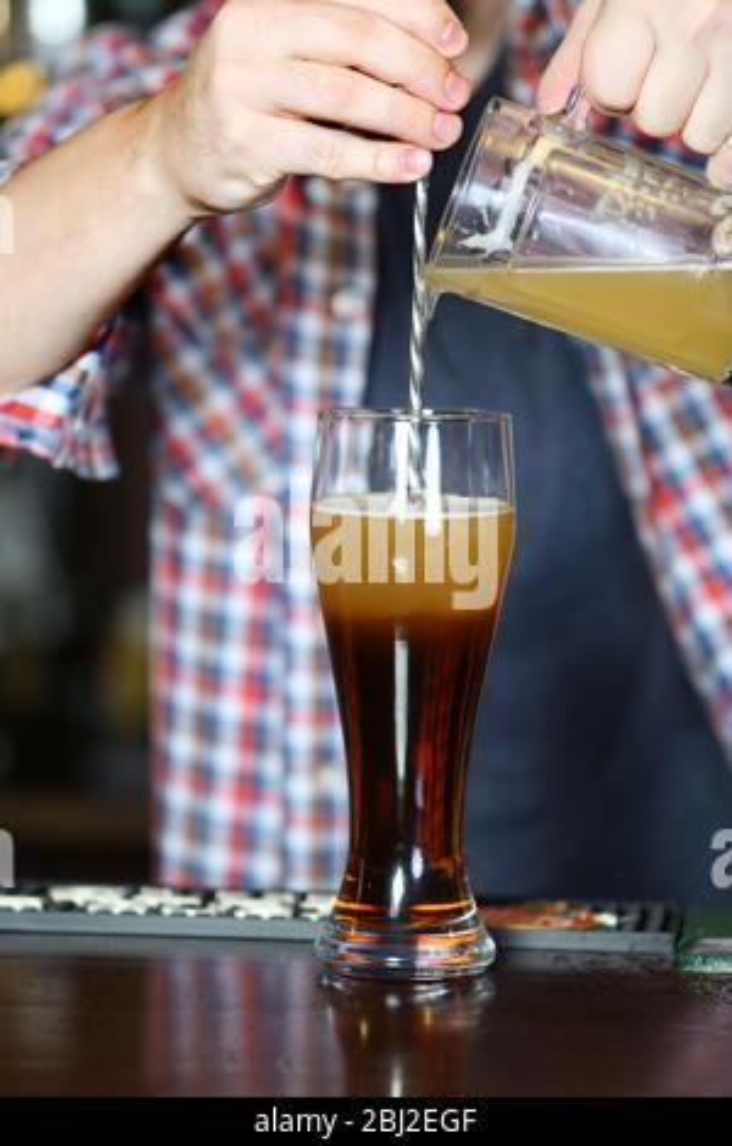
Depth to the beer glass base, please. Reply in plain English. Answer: 4.2 ft.
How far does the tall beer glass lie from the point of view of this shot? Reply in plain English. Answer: About 4.2 ft.
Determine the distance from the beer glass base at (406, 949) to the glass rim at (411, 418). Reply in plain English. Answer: Straight line: 0.7 ft.
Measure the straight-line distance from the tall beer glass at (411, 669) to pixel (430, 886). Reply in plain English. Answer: Just about 0.3 ft.
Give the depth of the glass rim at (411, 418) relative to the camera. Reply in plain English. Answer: 4.2 ft from the camera.
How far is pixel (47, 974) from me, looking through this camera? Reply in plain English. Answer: Approximately 4.2 ft.
